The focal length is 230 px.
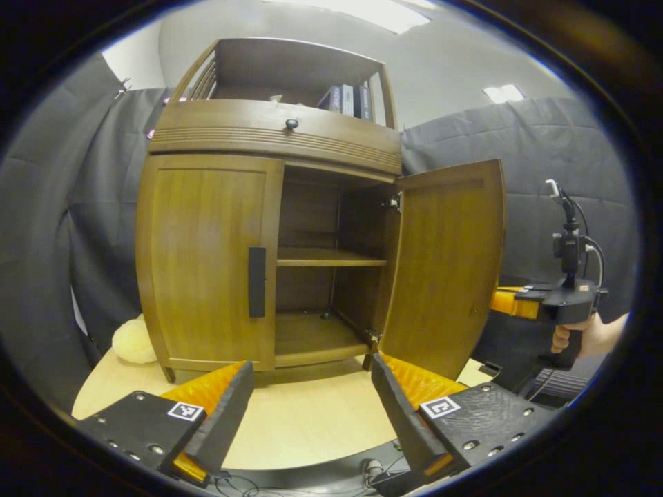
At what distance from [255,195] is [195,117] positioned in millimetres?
221

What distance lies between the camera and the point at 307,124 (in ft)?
1.21

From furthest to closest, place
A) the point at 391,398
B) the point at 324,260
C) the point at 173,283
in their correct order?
the point at 324,260, the point at 173,283, the point at 391,398

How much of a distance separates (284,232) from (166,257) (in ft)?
1.51

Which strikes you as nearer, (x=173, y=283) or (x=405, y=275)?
(x=173, y=283)

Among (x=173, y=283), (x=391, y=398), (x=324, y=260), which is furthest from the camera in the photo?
(x=324, y=260)

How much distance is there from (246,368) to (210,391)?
39mm

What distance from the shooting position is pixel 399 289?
0.49 m

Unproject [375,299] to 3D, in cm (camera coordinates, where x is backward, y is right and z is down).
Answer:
(-55.3, 11.6, 15.1)

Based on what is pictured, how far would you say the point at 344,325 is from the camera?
0.67 m

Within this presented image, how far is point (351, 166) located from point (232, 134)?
0.24 metres

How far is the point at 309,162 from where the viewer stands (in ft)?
1.27

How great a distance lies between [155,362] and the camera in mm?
361

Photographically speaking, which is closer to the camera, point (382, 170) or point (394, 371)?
point (394, 371)

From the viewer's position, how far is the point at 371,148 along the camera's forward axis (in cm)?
43.0

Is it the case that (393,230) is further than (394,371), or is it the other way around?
(393,230)

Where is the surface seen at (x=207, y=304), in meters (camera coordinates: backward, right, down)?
(-0.330, -0.214, 0.113)

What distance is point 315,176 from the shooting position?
469mm

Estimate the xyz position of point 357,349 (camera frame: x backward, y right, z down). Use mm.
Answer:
(-525, 75, 301)

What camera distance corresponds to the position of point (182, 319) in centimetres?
31.4

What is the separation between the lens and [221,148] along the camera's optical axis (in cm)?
30.8

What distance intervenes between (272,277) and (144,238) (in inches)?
9.57

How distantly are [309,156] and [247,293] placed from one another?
30.5cm
